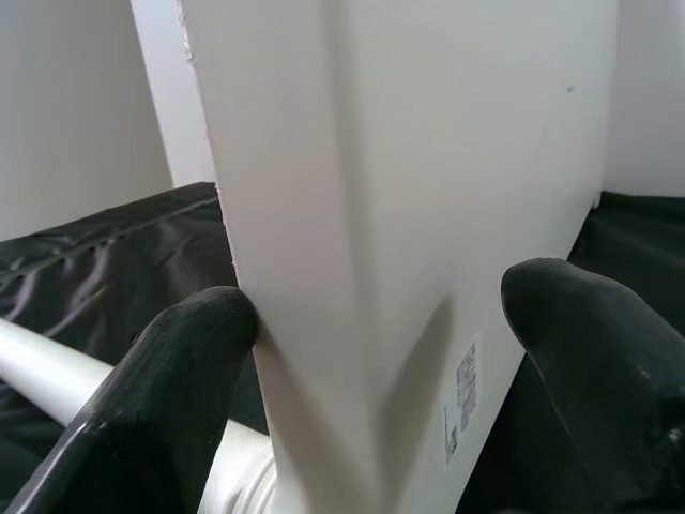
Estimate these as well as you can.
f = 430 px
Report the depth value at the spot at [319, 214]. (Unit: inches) Somewhere near 3.0 inches.
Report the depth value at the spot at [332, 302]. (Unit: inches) Somewhere near 3.3 inches.
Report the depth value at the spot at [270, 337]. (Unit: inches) Somewhere near 3.8 inches.
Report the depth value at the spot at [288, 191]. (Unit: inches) Somewhere near 3.1 inches.
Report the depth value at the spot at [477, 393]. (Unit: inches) Somewhere near 5.6 inches.
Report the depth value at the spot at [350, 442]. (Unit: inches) Somewhere near 3.8 inches.
